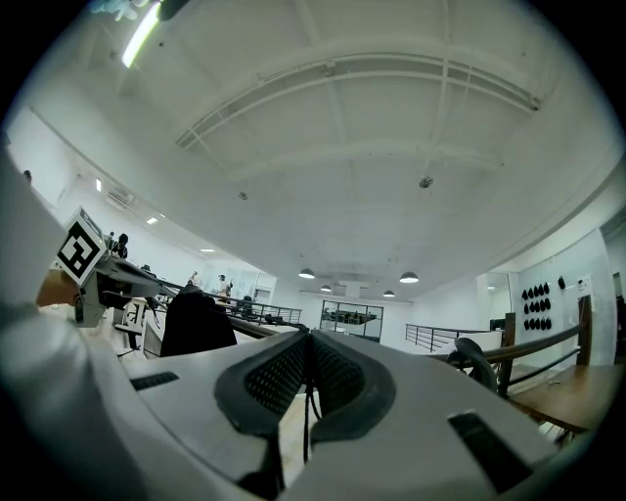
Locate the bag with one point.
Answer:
[197,324]

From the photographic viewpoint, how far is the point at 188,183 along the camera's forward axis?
2117 millimetres

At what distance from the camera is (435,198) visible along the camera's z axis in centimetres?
222.9

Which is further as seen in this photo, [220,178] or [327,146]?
[220,178]

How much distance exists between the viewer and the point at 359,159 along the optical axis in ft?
6.929

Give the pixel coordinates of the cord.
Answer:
(306,412)

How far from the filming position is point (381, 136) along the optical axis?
1.687 m

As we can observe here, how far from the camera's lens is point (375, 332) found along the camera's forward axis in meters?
6.185

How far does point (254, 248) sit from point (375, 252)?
3.573 m

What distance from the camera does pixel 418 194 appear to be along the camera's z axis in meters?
2.312

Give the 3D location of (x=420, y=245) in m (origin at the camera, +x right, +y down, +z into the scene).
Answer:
(2.891, -0.314, 3.468)

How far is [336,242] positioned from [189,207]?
3.769 meters

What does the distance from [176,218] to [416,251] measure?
5810 mm

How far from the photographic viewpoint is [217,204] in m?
2.728

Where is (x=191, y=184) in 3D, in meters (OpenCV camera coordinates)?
(-2.295, -1.368, 2.164)

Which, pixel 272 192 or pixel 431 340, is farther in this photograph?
pixel 431 340

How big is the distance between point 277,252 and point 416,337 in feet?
19.671

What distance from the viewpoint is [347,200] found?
295.2 cm
